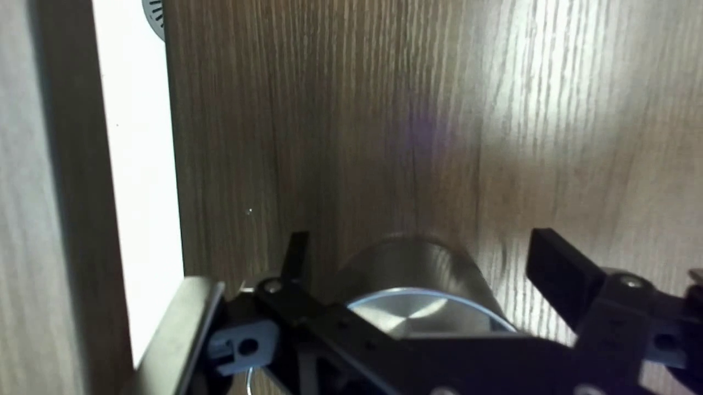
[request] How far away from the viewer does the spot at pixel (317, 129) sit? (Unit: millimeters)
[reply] 198 millimeters.
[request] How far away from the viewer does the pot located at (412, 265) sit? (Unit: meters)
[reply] 0.176 meters.
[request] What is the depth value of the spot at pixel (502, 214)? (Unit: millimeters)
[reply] 195 millimeters.
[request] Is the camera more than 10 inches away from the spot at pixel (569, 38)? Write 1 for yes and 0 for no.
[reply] 0
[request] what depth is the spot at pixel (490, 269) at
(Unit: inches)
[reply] 7.9 inches.
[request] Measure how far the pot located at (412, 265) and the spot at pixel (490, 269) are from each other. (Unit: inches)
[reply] 2.0 inches.
